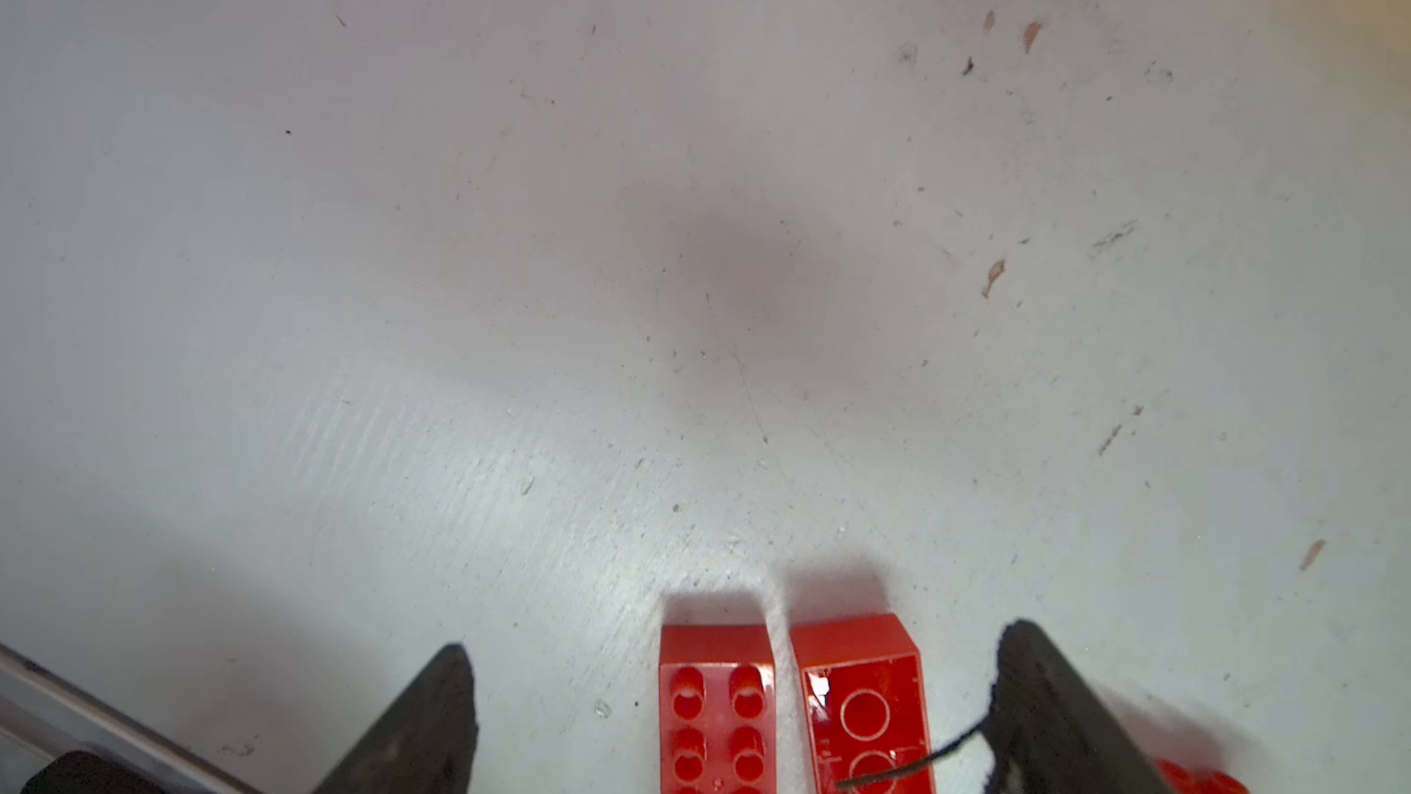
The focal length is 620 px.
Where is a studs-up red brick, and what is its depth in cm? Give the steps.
Pixel: (716, 663)
Endpoints: (662, 762), (775, 760)
Apparent size = sqrt((775 - 662)**2 + (762 - 760)**2) = 113 px
True size ~ 3.0 cm
Distance = focal length * true size / apparent size = 620 * 3.0 / 113 = 16.5 cm
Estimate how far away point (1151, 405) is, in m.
0.181
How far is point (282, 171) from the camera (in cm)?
17.9
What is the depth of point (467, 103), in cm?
17.7
